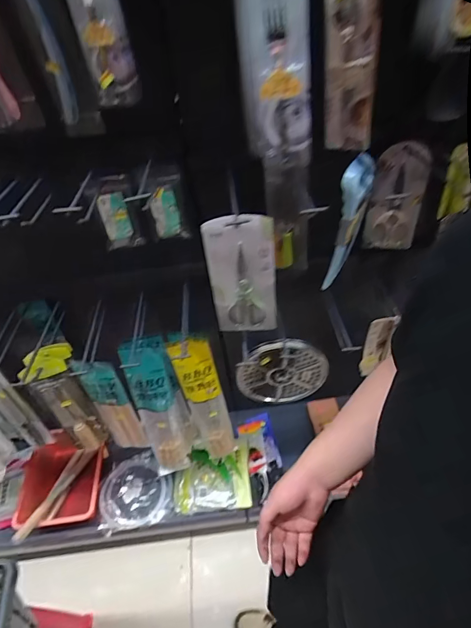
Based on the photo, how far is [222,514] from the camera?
1.291 metres

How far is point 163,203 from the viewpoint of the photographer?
2.591ft

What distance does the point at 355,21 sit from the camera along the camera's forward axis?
1.617ft

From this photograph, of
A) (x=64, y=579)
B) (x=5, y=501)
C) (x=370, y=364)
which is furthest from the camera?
(x=64, y=579)

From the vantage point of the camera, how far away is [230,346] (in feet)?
4.601

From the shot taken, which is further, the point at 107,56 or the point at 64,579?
the point at 64,579

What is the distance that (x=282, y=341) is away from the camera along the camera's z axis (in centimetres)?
89.2

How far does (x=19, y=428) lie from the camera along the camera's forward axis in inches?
42.84

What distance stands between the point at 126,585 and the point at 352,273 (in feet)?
5.840

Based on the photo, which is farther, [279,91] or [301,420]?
[301,420]

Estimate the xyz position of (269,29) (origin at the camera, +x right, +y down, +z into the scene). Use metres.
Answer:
(0.040, -0.339, 0.464)

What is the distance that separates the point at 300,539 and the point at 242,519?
799 millimetres

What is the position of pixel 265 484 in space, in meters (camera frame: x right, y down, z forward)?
(0.102, 0.587, 1.338)

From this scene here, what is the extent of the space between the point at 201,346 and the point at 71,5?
635 mm

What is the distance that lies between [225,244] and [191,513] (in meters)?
0.978

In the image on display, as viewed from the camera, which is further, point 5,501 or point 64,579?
point 64,579

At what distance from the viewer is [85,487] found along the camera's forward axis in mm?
1367

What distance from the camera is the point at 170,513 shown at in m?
1.323

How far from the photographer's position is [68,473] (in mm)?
1371

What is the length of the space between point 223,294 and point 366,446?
379mm

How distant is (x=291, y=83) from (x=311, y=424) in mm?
1241

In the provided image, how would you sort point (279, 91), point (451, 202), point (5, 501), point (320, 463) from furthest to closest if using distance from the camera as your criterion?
point (5, 501) → point (451, 202) → point (320, 463) → point (279, 91)

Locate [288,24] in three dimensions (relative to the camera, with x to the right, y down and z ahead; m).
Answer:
(0.063, -0.344, 0.463)
